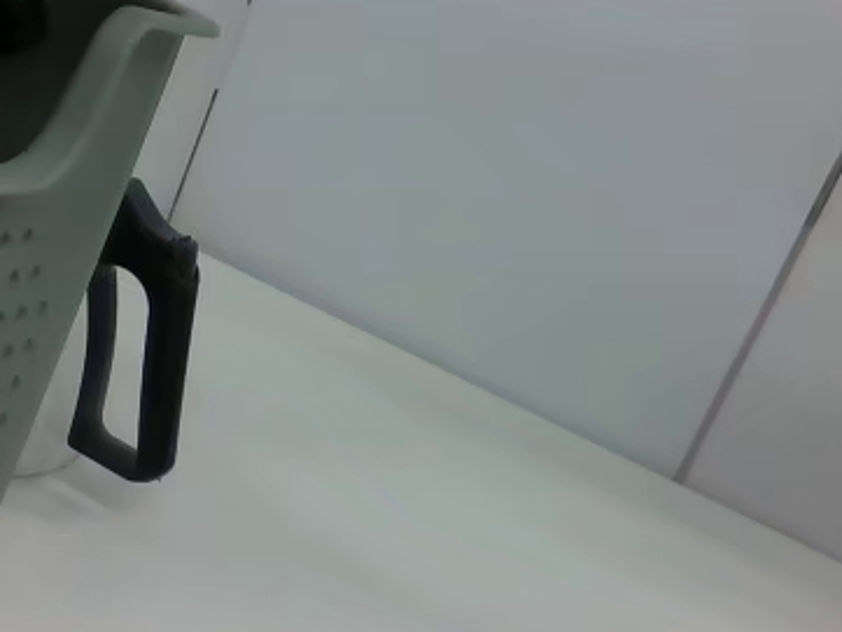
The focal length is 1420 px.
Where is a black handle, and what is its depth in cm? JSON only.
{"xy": [141, 246], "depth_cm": 49.8}
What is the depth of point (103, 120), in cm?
30.5
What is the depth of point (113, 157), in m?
0.330
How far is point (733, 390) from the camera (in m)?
0.883
